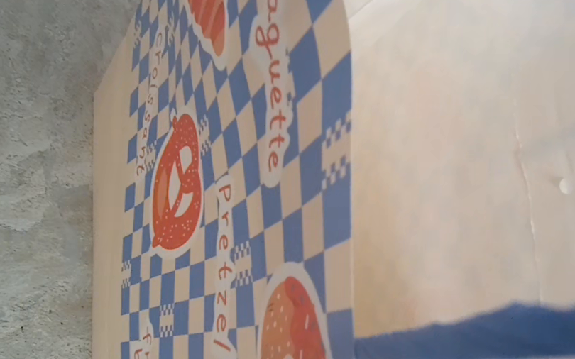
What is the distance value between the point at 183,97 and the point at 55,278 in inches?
7.45

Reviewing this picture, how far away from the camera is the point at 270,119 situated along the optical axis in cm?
11.8

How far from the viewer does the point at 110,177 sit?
0.930 ft

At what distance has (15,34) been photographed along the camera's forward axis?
1.110ft

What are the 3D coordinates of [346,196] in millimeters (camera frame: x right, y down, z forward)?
(12, 3, 90)

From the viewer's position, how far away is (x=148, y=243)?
210mm

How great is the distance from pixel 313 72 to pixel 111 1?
0.319 m

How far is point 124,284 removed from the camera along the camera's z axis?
0.240 metres

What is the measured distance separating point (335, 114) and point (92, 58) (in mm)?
306

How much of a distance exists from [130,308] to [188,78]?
4.36 inches

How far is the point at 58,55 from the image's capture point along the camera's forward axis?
34.8 centimetres

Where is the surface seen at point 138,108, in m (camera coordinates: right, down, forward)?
(-0.069, -0.029, 0.239)

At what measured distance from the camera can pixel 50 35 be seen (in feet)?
1.144

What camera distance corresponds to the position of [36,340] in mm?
294

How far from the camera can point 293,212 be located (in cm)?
10.6

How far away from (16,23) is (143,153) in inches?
7.05

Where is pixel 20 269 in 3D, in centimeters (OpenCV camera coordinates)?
(-15.9, 5.2, 30.1)
